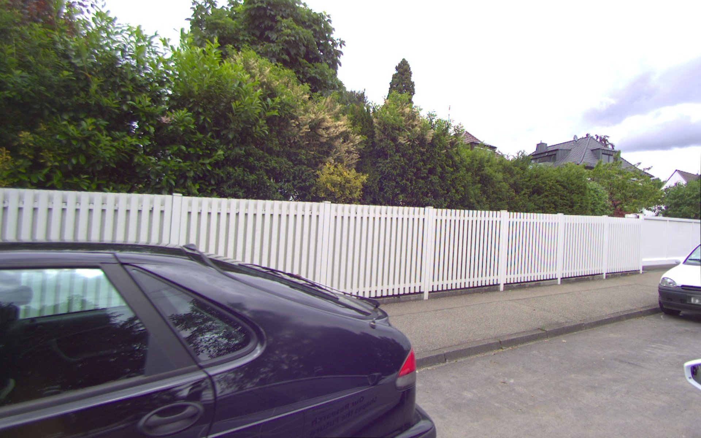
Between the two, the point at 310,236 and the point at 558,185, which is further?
the point at 558,185

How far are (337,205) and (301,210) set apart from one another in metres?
0.62

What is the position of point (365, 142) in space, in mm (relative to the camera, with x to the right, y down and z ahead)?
(225, -1361, 6405)

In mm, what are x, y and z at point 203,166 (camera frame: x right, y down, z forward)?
(-2041, -724, 4886)

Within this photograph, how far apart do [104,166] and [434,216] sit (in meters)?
5.40

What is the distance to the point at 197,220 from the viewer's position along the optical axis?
4.74 metres

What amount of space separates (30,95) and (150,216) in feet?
5.66

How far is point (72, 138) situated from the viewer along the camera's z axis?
420 cm

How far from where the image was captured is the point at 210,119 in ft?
16.7

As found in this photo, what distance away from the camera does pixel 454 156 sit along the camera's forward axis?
733 cm

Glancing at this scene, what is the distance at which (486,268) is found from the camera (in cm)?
763

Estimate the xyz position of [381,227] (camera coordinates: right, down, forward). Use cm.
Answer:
(50, 10, 629)

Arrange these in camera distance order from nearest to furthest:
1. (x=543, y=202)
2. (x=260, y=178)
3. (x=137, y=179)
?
(x=137, y=179) < (x=260, y=178) < (x=543, y=202)

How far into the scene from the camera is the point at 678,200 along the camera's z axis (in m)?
17.8

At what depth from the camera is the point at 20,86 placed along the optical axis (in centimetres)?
380

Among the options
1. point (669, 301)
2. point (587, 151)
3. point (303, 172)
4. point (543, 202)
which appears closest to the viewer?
point (303, 172)

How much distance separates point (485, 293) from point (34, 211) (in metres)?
7.13

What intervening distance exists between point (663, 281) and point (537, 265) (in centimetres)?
235

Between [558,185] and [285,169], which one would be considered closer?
[285,169]

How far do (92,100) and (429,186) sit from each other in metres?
5.38

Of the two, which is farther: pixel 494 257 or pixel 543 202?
pixel 543 202

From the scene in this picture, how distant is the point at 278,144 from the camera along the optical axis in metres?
5.81

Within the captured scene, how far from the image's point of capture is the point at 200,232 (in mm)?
4801
